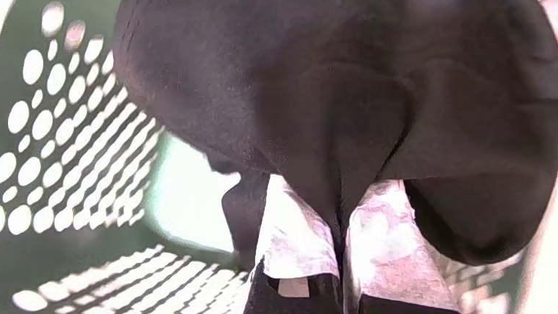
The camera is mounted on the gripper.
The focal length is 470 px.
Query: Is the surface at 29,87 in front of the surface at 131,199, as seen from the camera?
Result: Yes.
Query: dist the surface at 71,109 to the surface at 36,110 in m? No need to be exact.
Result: 0.04
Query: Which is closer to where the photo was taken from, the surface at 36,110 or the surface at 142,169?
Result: surface at 36,110
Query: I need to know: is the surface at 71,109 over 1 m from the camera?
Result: No.
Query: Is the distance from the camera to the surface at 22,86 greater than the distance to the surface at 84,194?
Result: No.
